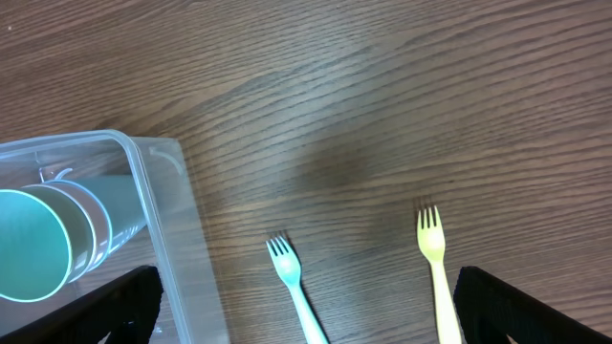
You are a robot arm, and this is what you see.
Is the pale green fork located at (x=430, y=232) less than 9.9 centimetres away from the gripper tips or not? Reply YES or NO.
NO

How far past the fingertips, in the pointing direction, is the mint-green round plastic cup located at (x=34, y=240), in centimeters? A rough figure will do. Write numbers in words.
ten centimetres

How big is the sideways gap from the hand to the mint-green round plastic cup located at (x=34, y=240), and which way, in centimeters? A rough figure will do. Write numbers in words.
nineteen centimetres left

